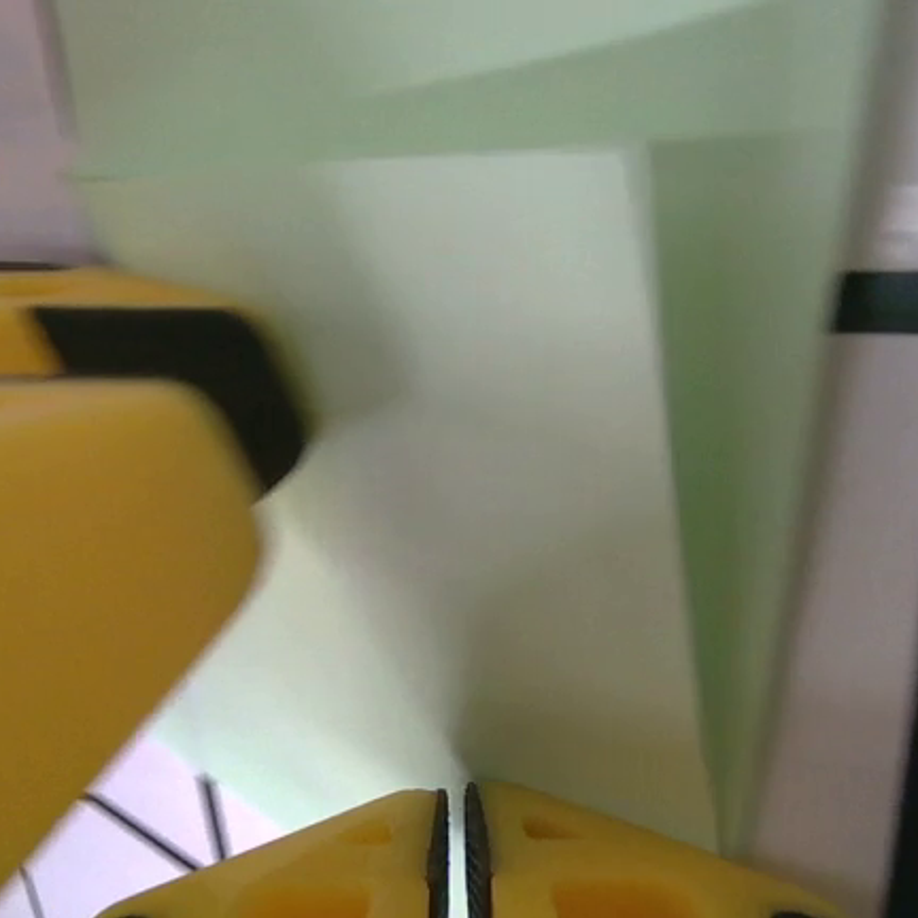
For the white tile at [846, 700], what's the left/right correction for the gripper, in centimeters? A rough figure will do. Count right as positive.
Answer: 3
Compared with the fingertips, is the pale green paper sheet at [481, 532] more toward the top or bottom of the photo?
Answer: top
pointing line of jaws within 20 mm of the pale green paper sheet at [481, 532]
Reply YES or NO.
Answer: NO
